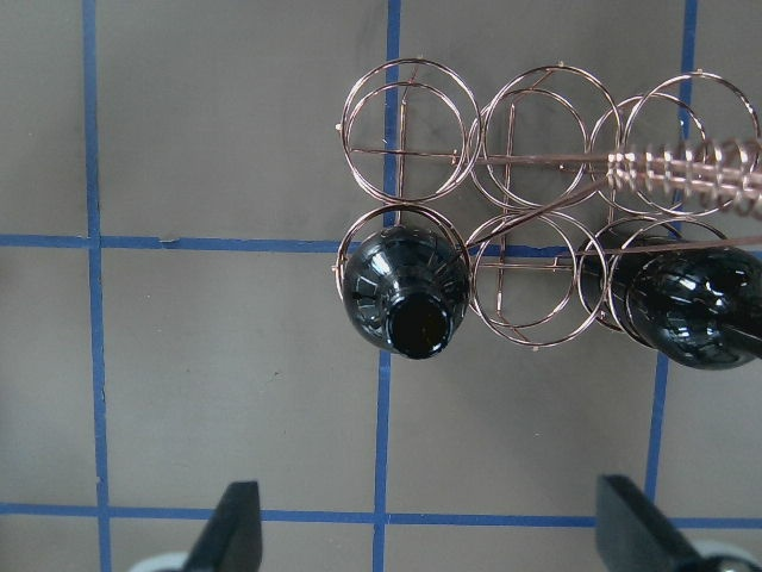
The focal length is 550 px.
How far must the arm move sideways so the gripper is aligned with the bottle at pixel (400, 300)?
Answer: Left: 0.2in.
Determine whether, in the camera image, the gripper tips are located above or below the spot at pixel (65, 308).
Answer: Below.
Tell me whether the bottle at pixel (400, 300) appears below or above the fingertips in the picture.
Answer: Above.
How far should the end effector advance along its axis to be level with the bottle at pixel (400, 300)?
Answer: 2.1in.
